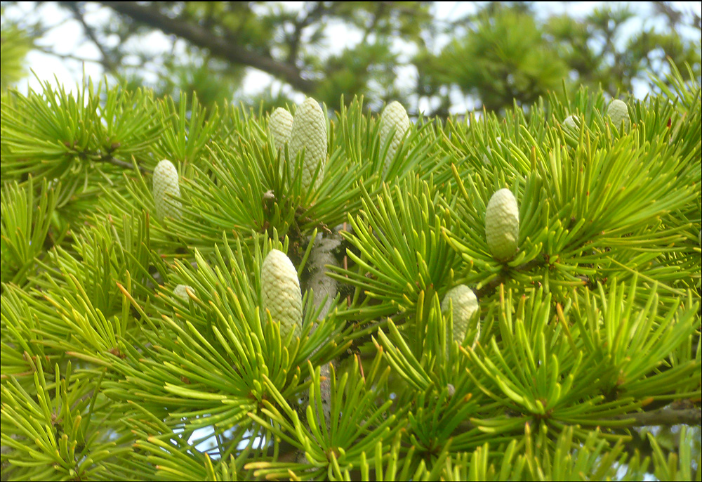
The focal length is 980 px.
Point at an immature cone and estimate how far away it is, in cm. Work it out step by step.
Position in the image: (309, 141)
Opposite edges: (308, 97), (309, 187)
Size in pixels = √((309 − 308)² + (187 − 97)²) = 90 px
Real size ≈ 3.8 cm
Depth = focal length × real size / size in pixels = 980 × 3.8 / 90 = 41.4 cm
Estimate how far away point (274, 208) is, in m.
0.414
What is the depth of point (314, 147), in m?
0.415
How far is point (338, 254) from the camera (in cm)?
42.7
